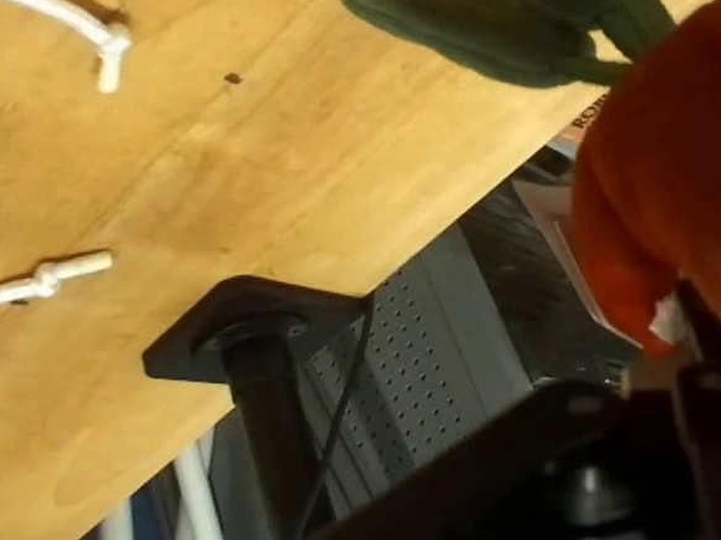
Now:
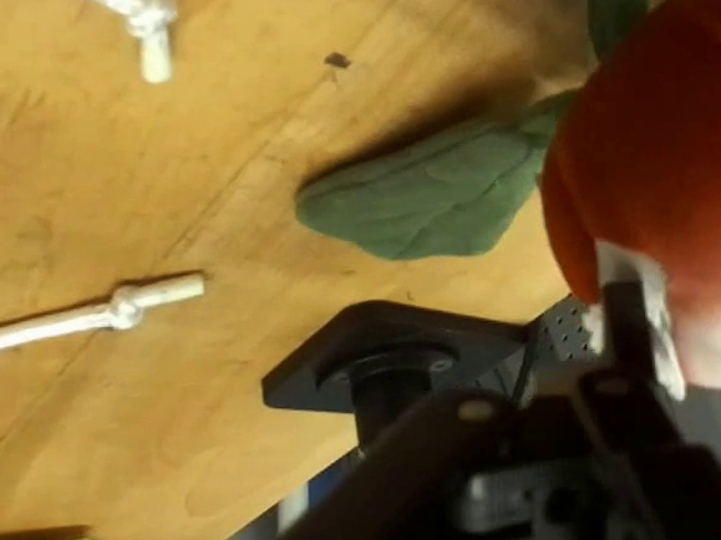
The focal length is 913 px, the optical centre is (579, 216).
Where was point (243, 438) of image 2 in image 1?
[118, 416]
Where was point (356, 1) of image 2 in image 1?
[251, 37]
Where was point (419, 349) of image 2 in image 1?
[278, 316]
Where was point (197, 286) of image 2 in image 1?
[106, 261]
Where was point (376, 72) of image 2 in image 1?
[259, 87]
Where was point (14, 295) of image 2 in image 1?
out of view
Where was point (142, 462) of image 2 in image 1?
[23, 443]
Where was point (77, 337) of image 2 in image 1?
out of view
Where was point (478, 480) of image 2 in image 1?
on the gripper
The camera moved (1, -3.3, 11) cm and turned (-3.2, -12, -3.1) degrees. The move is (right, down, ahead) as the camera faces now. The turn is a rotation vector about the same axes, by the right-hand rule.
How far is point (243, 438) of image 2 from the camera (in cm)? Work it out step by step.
Match in image 1: (118, 416)
Lens distortion: small
Without the rotation = (118, 416) rotated by (3.2, 12, 3.1) degrees = (333, 332)
Shift in y = 332 - 438 = -106 px
Pixels from centre = 332 - 216 = 116 px
Depth = (focal length * move down - pixels from centre * move ahead) / shift = (913 * (-3.3) - 116 * 11) / (-106) = (-3012.9 - 1276) / (-106) = -4288.9 / (-106) = 40.5 cm
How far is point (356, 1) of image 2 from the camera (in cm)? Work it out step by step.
Match in image 1: (251, 37)
Lens distortion: small
Without the rotation = (251, 37) rotated by (3.2, 12, 3.1) degrees = (463, -18)
Shift in x = 463 - 356 = 107 px
Pixels from centre = 463 - 579 = -116 px
Depth = (focal length * move right - pixels from centre * move ahead) / shift = (913 * 1 - (-116) * 11) / 107 = (913 - (-1276)) / 107 = 2189 / 107 = 20.5 cm
